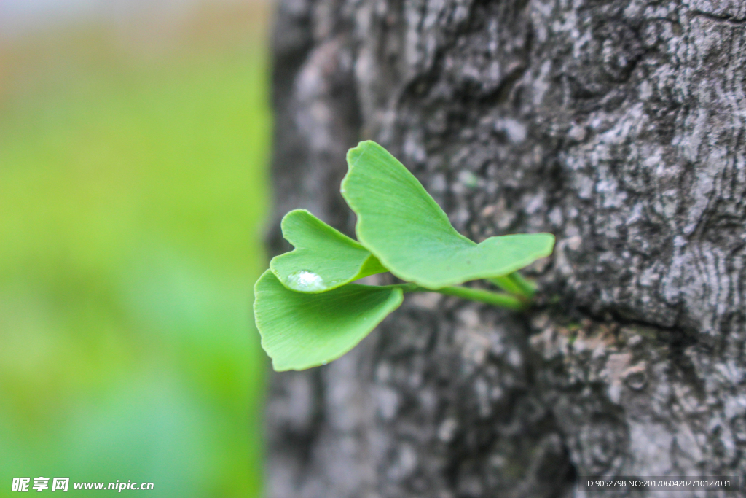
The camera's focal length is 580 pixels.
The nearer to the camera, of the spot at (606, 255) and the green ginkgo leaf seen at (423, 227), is the green ginkgo leaf seen at (423, 227).
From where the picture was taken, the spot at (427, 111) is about 15.9 centimetres away.
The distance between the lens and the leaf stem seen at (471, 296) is 11.8 centimetres.
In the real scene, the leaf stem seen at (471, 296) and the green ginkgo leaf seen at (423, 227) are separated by 2.6 centimetres, point to point.
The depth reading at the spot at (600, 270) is 13.4 centimetres.
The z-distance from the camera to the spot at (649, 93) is 11.9 centimetres.
